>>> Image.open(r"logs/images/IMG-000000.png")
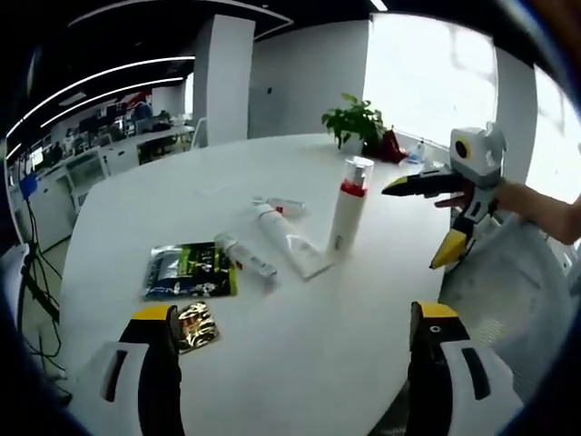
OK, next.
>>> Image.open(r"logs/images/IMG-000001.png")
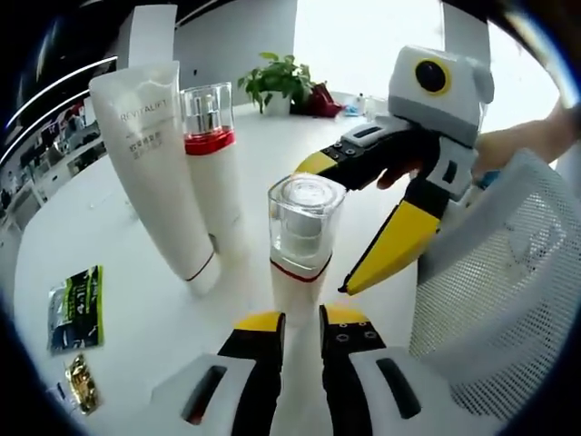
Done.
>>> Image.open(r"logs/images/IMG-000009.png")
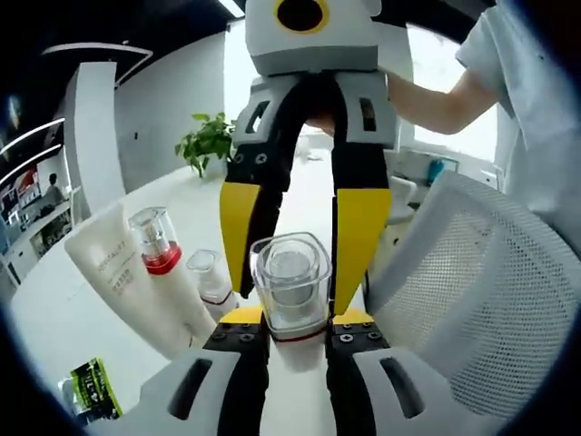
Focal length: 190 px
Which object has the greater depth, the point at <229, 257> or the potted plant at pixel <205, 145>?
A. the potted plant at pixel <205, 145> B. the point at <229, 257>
A
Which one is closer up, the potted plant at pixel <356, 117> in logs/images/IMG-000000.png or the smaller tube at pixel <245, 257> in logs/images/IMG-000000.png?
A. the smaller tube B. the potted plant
A
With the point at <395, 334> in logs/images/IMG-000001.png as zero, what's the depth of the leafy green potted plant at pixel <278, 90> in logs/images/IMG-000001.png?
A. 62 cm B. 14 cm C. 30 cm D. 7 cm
A
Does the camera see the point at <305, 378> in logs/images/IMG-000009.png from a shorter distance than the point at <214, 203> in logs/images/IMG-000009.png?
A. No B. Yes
B
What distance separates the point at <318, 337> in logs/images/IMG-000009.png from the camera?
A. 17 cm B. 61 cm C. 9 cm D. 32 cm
C
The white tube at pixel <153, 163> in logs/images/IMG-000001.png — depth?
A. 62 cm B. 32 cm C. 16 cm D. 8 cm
D
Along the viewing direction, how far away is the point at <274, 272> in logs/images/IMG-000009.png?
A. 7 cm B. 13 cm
A
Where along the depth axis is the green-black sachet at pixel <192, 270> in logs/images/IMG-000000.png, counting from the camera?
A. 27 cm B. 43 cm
A
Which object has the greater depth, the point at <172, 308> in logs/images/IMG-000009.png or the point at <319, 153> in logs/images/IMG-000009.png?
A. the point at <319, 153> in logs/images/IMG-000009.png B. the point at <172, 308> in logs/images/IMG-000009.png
A
